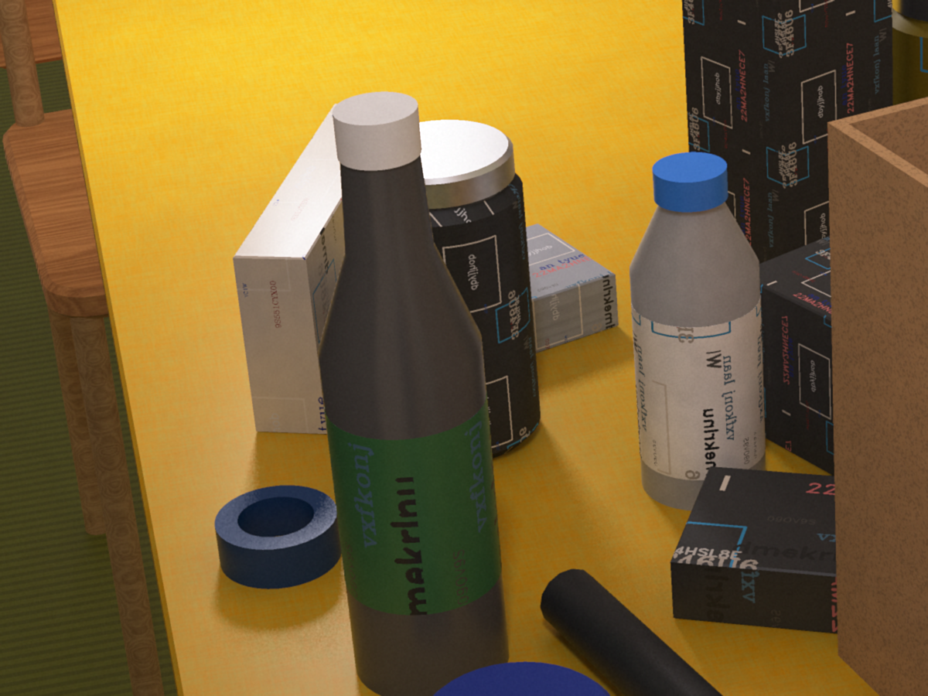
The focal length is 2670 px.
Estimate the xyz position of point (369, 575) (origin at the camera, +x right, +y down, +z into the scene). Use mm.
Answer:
(-35, 85, 990)

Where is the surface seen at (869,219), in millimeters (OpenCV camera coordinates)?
(137, -44, 903)

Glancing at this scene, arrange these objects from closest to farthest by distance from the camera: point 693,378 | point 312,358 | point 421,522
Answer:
point 421,522, point 693,378, point 312,358

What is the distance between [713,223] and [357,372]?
193mm

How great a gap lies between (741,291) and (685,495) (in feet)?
0.31

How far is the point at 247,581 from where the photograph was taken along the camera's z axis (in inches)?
42.97

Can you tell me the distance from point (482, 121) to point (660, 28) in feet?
0.54

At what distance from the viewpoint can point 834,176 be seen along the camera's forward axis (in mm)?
920

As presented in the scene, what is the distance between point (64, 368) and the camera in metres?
2.68

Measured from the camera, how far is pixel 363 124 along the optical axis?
0.92m

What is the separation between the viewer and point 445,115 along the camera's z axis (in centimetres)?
152.0

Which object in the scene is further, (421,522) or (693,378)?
(693,378)

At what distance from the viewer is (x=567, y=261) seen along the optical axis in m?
1.27

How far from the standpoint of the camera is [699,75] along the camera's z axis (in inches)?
49.61

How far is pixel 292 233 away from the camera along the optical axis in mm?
1182

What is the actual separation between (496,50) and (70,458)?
1.42m

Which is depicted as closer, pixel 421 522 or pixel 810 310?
pixel 421 522

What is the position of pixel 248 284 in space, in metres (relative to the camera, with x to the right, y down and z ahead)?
(-0.095, -0.028, 1.172)

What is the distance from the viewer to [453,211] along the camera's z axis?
1110 millimetres

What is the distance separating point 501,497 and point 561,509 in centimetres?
2.9

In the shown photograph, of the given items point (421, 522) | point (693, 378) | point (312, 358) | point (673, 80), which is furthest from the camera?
point (673, 80)

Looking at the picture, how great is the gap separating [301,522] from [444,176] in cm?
15.7
